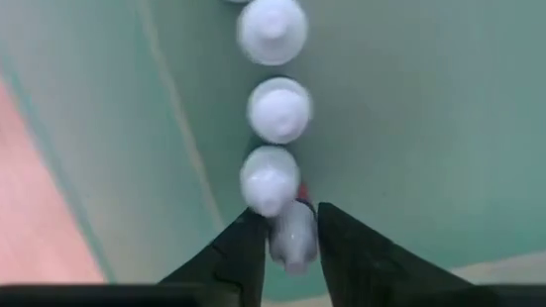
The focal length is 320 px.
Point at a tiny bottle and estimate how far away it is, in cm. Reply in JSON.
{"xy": [293, 246], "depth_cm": 10.1}
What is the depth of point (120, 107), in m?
0.125
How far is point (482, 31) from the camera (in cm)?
11.1
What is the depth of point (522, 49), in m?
0.112
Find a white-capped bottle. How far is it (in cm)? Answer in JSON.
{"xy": [269, 171], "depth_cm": 10.0}
